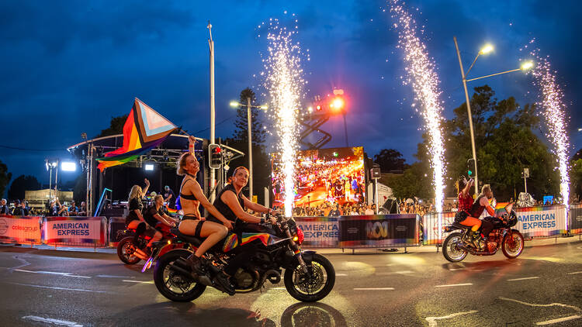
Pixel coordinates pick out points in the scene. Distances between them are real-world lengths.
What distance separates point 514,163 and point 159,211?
122 ft

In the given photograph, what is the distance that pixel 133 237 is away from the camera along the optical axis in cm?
1019

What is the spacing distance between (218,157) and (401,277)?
26.0 feet

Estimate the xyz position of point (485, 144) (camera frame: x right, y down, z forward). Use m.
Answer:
(19.12, -1.87, 40.19)

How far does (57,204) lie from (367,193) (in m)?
23.7

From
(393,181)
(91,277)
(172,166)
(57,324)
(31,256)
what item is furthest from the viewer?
(393,181)

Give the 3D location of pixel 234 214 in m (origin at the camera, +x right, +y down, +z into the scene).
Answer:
(-0.78, 0.71, 5.70)

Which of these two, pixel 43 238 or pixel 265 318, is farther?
pixel 43 238

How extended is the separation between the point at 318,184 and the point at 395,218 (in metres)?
22.1

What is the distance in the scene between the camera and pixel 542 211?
1402 centimetres

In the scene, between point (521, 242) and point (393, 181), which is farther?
point (393, 181)

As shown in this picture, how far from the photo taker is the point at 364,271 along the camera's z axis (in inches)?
344

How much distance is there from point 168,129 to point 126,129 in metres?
2.38

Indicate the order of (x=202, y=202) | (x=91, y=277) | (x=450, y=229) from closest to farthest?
(x=202, y=202), (x=91, y=277), (x=450, y=229)

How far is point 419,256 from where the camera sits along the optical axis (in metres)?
11.4

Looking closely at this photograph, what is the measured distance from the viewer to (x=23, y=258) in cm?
1159

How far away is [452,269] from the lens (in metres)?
8.70

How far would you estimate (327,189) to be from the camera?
34062 mm

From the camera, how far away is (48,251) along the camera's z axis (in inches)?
534

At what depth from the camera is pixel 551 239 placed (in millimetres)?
14750

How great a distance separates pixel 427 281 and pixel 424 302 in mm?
1758

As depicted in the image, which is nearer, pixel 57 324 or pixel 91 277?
pixel 57 324

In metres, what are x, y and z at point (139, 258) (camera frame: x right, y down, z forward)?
(-3.79, 2.38, 10.21)
